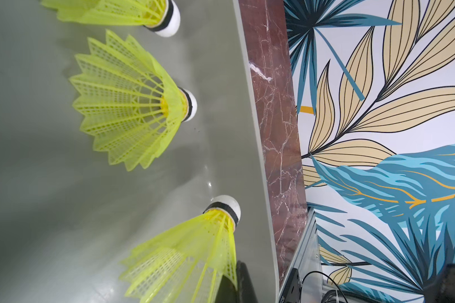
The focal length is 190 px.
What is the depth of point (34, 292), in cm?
9.6
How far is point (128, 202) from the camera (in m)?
0.134
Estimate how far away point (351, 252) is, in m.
0.573
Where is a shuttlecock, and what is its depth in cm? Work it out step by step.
Pixel: (154, 12)
Endpoints: (57, 16), (180, 16)
Apparent span = 180 - 57 = 123 px
True span: about 7.5 cm
Distance = focal length * true span / apparent span = 190 * 7.5 / 123 = 11.6 cm
